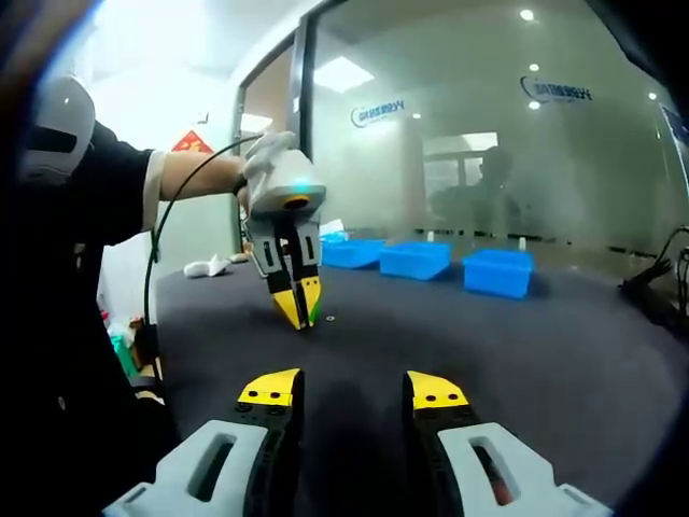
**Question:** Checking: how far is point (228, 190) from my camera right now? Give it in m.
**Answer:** 0.251m

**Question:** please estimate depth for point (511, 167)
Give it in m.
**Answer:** 0.471m

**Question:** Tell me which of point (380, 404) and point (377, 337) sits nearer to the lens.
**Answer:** point (380, 404)

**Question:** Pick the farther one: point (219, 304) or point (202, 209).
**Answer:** point (202, 209)

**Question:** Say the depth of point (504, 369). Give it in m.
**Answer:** 0.143m

